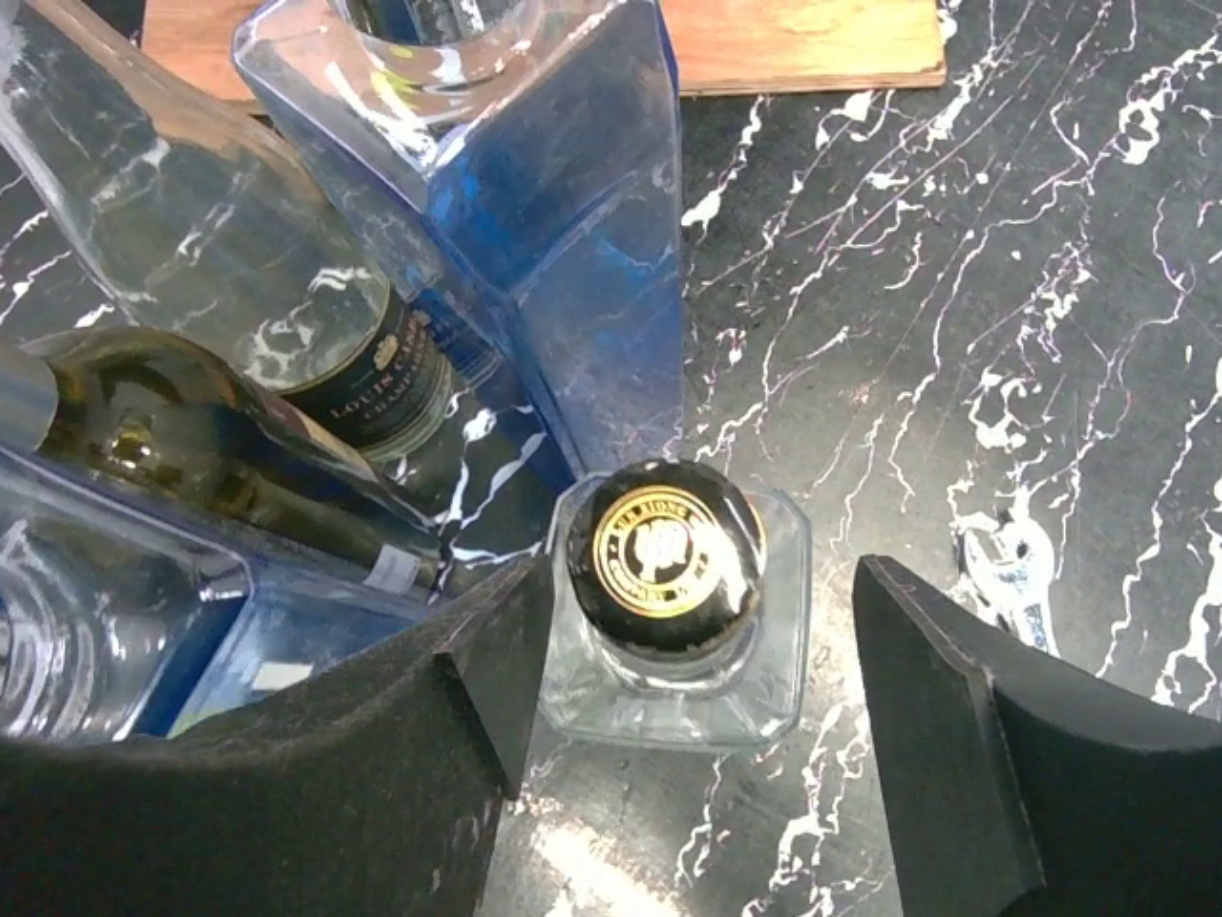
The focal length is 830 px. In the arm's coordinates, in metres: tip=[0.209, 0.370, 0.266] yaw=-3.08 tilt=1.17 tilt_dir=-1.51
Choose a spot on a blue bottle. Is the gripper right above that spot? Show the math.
Blue bottle: pixel (487, 134)
Going straight down, the gripper lands at: (668, 564)
Gap right in the image ≈ -0.029 m
Gap up in the image ≈ 0.066 m
Image right, in the arm's axes = (cos(yaw), sin(yaw)) = (cos(-3.08), sin(-3.08)) = (-0.998, -0.062)
Image up, in the arm's axes = (-sin(yaw), cos(yaw)) = (0.062, -0.998)
Move = gap right × image right + gap up × image up = -0.029 × (-0.998, -0.062) + 0.066 × (0.062, -0.998) = (0.033, -0.064) m
Target = tip + move = (0.209, 0.370) + (0.033, -0.064) = (0.242, 0.306) m
Distance to move = √(0.033² + (-0.064)²) = 0.072 m
Lined up (within 0.02 m)? 0.072 ≥ 0.02, so no
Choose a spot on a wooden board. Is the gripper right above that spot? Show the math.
Wooden board: pixel (758, 46)
Going straight down, the gripper lands at: (668, 564)
Gap right in the image ≈ 0.039 m
Gap up in the image ≈ 0.329 m
Image right, in the arm's axes = (cos(yaw), sin(yaw)) = (cos(-3.08), sin(-3.08)) = (-0.998, -0.062)
Image up, in the arm's axes = (-sin(yaw), cos(yaw)) = (0.062, -0.998)
Move = gap right × image right + gap up × image up = 0.039 × (-0.998, -0.062) + 0.329 × (0.062, -0.998) = (-0.019, -0.331) m
Target = tip + move = (0.209, 0.370) + (-0.019, -0.331) = (0.190, 0.039) m
Distance to move = √((-0.019)² + (-0.331)²) = 0.332 m
Lined up (within 0.02 m)? 0.332 ≥ 0.02, so no
